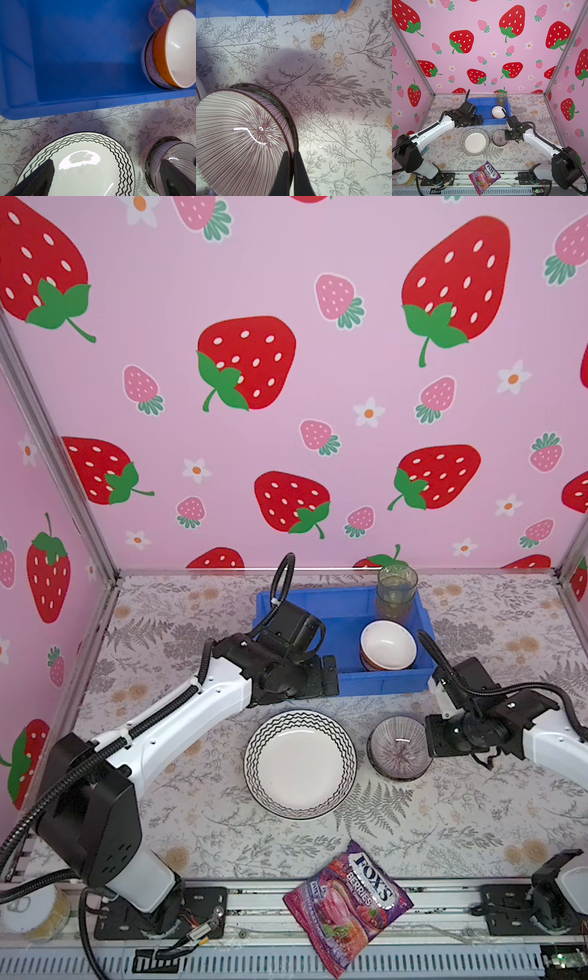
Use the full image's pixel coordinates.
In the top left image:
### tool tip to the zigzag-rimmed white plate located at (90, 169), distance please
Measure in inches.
6.5 in

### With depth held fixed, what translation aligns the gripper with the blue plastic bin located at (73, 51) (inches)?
2.6 in left, then 3.0 in up

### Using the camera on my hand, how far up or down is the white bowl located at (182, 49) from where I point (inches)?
3.1 in up

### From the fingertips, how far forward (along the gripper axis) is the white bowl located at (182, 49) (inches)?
7.1 in

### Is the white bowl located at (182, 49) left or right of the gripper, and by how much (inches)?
6.1 in right

